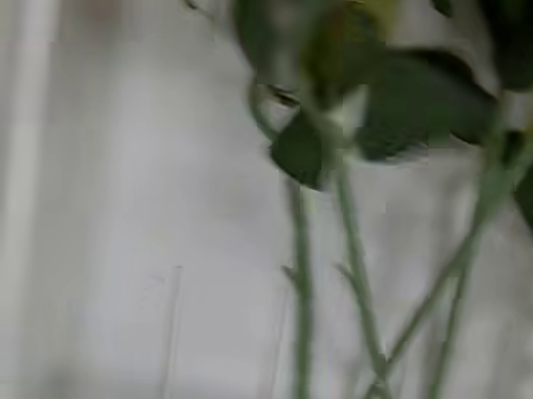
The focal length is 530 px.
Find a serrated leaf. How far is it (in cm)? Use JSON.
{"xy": [300, 151], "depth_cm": 19.0}
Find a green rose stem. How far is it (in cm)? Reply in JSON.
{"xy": [518, 169], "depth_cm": 22.1}
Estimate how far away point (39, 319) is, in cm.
24.3
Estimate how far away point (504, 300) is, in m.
0.247
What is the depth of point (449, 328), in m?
0.242
